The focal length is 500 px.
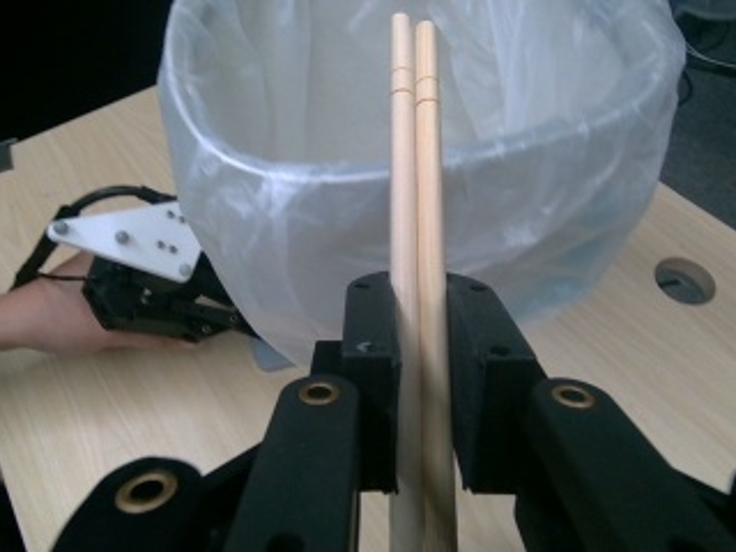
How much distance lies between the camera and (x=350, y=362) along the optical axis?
7.7cm

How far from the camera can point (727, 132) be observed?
152.5 cm

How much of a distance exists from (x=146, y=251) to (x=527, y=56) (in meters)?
0.23

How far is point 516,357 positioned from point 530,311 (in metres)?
0.20

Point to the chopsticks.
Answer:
(412, 173)

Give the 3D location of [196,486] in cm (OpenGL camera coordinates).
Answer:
(-2.0, -2.4, -5.8)

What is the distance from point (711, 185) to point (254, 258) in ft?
5.28

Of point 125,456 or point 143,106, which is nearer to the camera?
point 125,456

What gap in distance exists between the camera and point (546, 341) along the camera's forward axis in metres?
0.40

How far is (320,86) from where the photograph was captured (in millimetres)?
311

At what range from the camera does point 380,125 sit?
34.7 cm

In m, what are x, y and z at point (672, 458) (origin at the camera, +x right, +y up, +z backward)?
(0.210, -0.126, -0.344)

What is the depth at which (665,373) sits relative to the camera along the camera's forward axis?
1.244 feet

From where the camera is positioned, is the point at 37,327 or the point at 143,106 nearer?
the point at 37,327

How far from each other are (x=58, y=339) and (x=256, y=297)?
20.3cm

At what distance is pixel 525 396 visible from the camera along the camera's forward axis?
7.5cm

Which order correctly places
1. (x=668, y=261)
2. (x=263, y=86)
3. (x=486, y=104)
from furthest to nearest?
(x=668, y=261)
(x=486, y=104)
(x=263, y=86)

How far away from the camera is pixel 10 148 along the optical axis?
1.754 feet
